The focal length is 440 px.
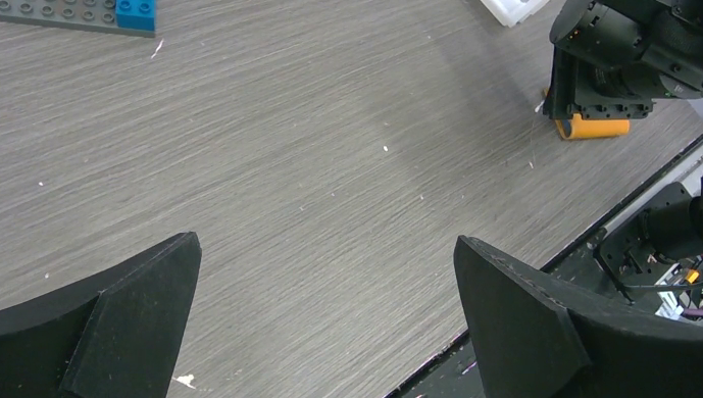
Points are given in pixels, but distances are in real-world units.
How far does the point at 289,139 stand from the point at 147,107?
0.129 m

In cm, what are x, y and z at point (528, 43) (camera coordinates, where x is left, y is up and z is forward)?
(-23.5, 20.8, 59.1)

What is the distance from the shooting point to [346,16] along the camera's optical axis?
495 millimetres

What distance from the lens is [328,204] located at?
0.411 metres

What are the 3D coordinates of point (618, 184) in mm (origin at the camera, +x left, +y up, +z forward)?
(-334, 19, 562)

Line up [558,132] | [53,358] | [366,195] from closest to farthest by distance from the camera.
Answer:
[53,358] < [366,195] < [558,132]

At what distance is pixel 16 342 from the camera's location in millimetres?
62

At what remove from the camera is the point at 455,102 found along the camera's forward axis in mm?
510

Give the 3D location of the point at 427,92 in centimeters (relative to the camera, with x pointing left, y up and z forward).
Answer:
(-8.5, 12.1, 49.9)

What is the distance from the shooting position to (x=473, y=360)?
412mm

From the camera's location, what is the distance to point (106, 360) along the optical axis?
0.287ft

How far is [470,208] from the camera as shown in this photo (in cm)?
46.8

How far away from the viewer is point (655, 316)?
8.4 cm

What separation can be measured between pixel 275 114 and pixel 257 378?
23.5 centimetres

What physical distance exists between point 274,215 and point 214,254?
0.062m

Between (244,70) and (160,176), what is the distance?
0.135 meters

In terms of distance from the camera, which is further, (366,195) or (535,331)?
(366,195)

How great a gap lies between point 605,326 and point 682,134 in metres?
0.726

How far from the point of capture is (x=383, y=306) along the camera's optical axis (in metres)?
0.398

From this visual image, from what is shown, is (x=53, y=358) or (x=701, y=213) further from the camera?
(x=701, y=213)

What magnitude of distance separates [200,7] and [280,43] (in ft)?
0.282

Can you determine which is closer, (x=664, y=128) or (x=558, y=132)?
(x=558, y=132)

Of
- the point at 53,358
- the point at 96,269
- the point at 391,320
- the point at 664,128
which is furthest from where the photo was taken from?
the point at 664,128
